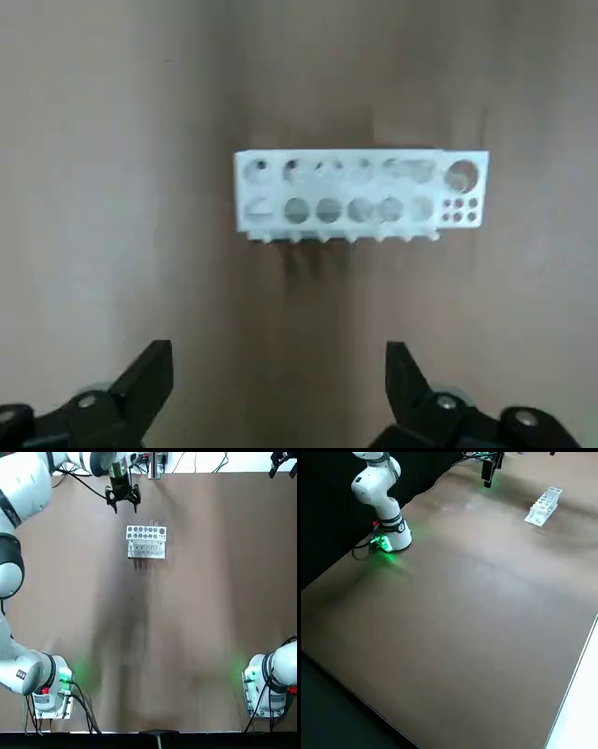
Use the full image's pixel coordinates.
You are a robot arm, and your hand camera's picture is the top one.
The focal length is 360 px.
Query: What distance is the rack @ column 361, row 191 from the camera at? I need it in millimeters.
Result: 312 mm
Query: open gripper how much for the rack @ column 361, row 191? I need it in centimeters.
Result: 7.9 cm
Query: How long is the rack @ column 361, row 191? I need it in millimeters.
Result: 222 mm
